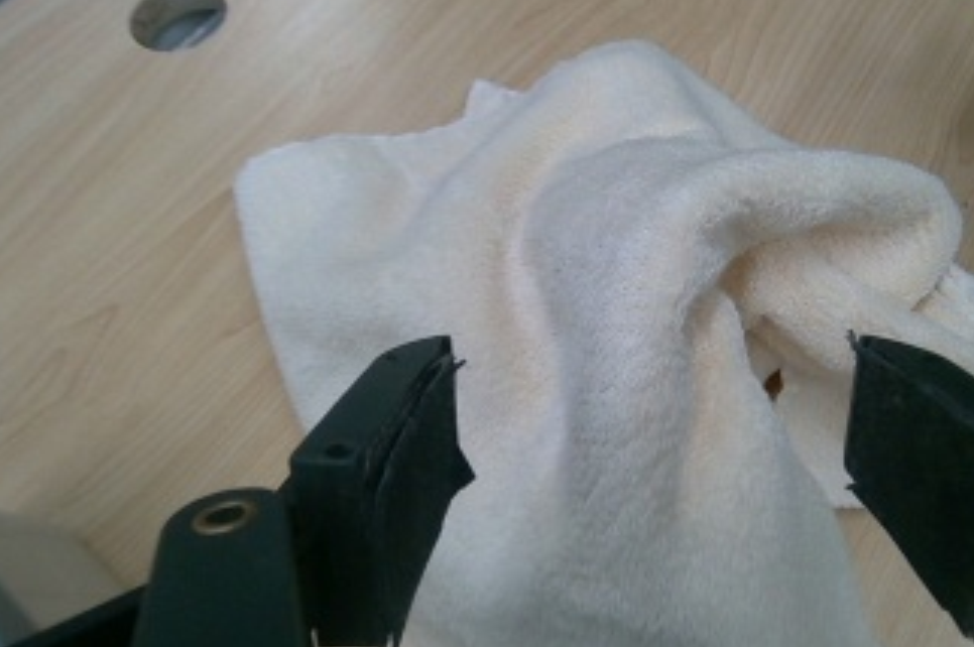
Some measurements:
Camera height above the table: 24.8 cm.
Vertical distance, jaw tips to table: 14.0 cm.
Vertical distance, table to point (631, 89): 5.6 cm.
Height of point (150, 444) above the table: 0.0 cm.
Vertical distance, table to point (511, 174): 4.7 cm.
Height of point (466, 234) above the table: 4.5 cm.
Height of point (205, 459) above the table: 0.0 cm.
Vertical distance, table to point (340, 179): 3.0 cm.
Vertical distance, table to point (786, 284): 6.6 cm.
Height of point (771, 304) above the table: 6.1 cm.
